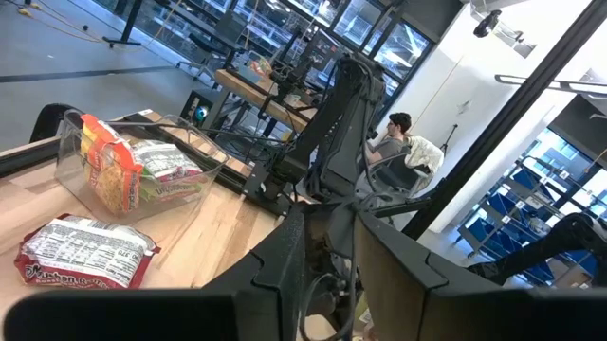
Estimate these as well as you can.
Q1. Tell me the distance between the spot at [175, 53] and the spot at [204, 33].
(A) 0.5 meters (B) 0.7 meters
A1. (A) 0.5 meters

Q2. State how much farther from the camera the spot at [175, 53] is than the spot at [527, 98].
(A) 0.7 meters (B) 0.4 meters (C) 1.6 meters (D) 3.3 meters
A2. (D) 3.3 meters

Q3. depth from camera for the spot at [204, 33]
(A) 5.8 meters (B) 3.8 meters
A3. (B) 3.8 meters

Q4. Taking 3 meters as the threshold, is the spot at [230, 32] beyond it from the camera?
(A) Yes (B) No
A4. (A) Yes

